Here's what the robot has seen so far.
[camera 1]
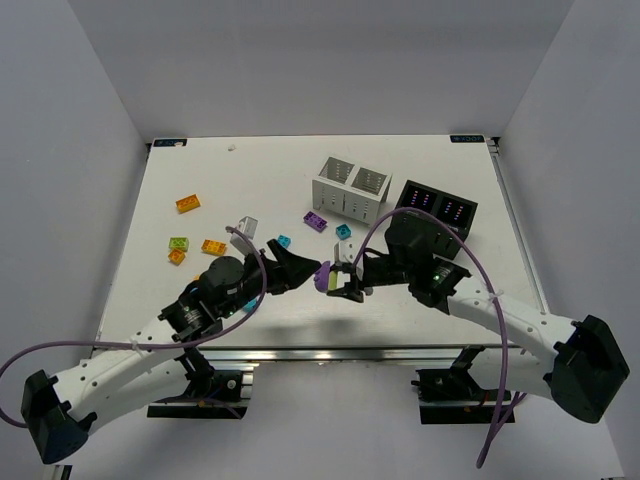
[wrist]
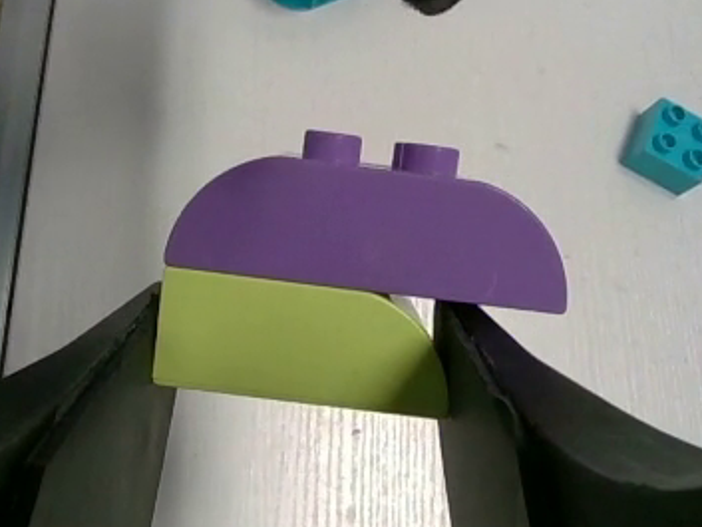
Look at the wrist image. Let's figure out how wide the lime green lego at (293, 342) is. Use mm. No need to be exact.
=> 19 millimetres
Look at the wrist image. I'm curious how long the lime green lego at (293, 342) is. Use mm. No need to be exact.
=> 44 millimetres
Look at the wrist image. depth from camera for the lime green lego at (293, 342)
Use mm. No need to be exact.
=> 121 millimetres
